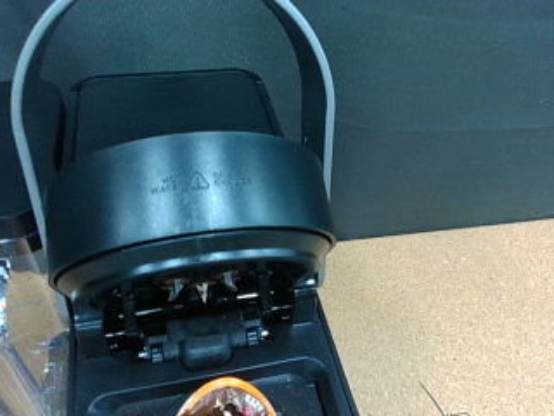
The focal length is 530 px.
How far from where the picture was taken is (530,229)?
2.289ft

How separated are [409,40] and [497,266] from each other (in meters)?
0.334

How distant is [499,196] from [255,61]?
354 mm

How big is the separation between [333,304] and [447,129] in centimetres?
22.5

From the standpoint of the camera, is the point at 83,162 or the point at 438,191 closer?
the point at 83,162

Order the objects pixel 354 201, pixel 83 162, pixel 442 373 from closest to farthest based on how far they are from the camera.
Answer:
pixel 83 162 < pixel 442 373 < pixel 354 201

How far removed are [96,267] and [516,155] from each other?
0.524m

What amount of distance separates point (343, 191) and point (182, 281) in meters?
0.416

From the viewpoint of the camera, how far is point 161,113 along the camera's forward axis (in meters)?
0.312

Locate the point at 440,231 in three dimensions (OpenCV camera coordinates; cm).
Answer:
(19.9, 3.1, 68.3)

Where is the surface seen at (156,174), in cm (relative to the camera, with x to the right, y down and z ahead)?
(-4.0, -1.0, 16.3)

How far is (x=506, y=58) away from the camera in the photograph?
46.8 centimetres

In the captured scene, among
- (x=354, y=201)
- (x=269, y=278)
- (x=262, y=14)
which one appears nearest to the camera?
(x=269, y=278)

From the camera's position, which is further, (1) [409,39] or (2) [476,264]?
(2) [476,264]

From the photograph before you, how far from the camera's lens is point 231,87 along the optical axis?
13.27 inches

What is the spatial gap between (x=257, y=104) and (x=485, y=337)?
1.310 ft

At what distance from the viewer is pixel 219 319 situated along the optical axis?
0.789 feet

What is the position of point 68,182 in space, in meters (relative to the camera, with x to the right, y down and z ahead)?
(-0.071, -0.008, 0.175)

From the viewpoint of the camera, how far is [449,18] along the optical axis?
42.8cm

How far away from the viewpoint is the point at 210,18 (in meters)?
0.431

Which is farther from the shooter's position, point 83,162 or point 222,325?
point 222,325

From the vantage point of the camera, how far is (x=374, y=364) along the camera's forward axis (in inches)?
21.45

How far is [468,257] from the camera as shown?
65.6 centimetres
